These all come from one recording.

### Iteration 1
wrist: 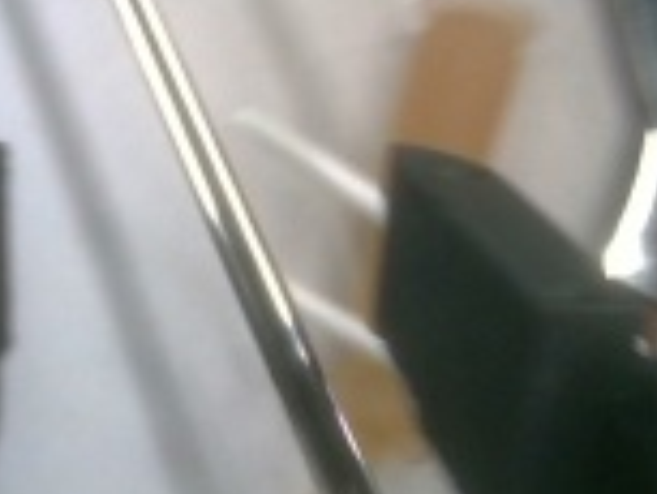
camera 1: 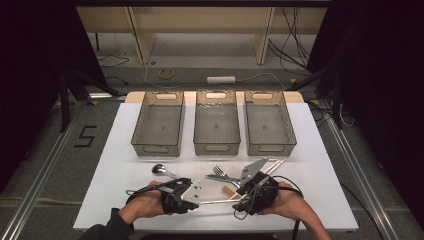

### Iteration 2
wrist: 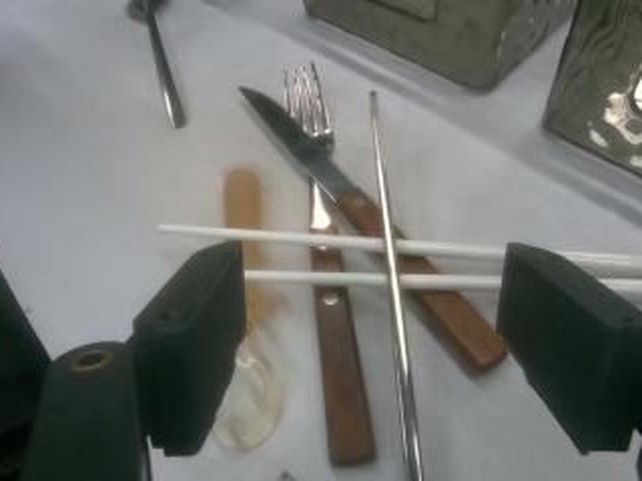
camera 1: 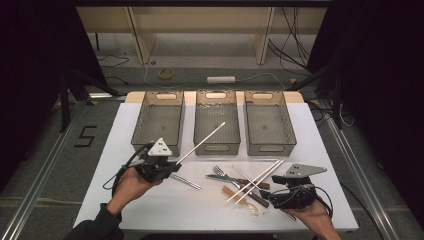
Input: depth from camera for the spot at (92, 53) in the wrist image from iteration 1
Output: approximately 6.9 inches
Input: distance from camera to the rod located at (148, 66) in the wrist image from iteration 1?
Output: approximately 7.0 inches
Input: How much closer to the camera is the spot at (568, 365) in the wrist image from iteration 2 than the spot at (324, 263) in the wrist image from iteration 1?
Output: 4.0 inches
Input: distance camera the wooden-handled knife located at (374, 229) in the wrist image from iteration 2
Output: approximately 7.5 inches
